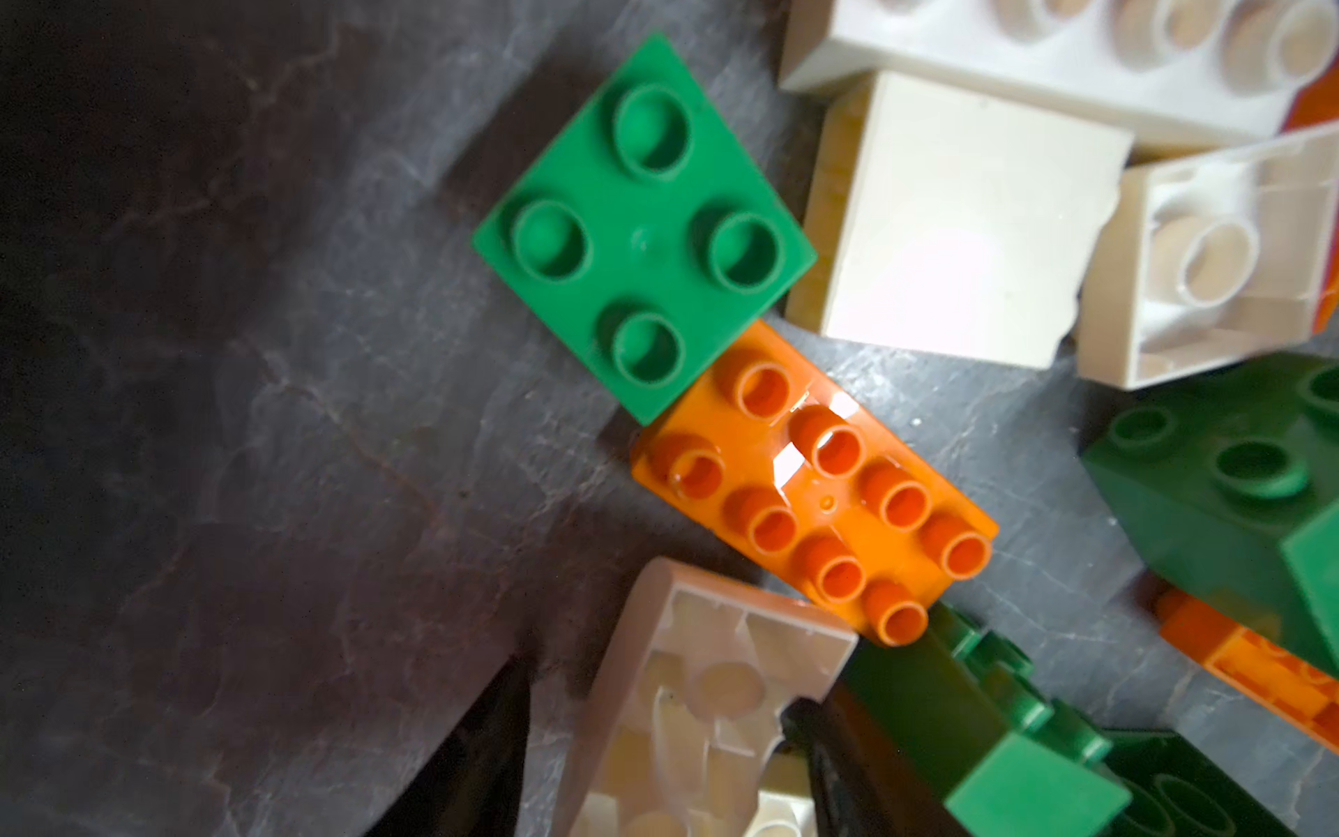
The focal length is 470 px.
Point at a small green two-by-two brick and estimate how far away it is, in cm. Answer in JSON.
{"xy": [644, 239], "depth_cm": 5.8}
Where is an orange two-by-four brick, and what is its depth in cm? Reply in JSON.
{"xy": [769, 457], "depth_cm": 8.0}
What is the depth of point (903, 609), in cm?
8.9
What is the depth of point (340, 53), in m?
0.065
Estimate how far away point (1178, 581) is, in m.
0.099
